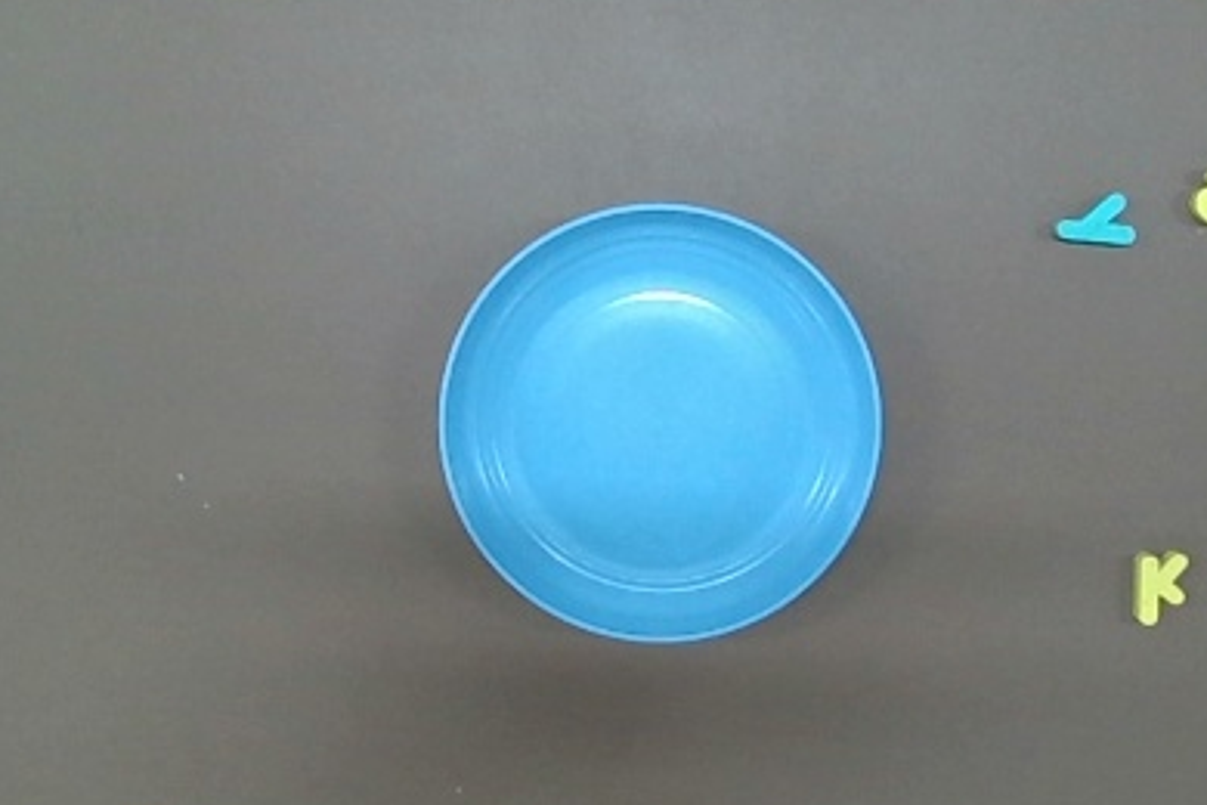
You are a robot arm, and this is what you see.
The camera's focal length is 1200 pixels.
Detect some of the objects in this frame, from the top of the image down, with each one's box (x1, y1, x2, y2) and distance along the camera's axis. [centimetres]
blue plate: [439, 204, 882, 641], 55.3 cm
yellow letter k: [1133, 551, 1192, 625], 55.5 cm

